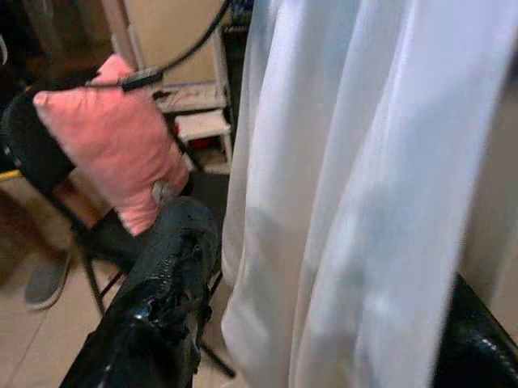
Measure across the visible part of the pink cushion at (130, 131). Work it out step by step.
True span ≈ 24.1 cm
Edges: (82, 168), (158, 112)
Apparent span = sqrt((158 - 82)^2 + (168 - 112)^2) = 94 px
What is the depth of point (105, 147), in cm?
73.3
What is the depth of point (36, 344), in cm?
101.3
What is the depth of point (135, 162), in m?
0.777
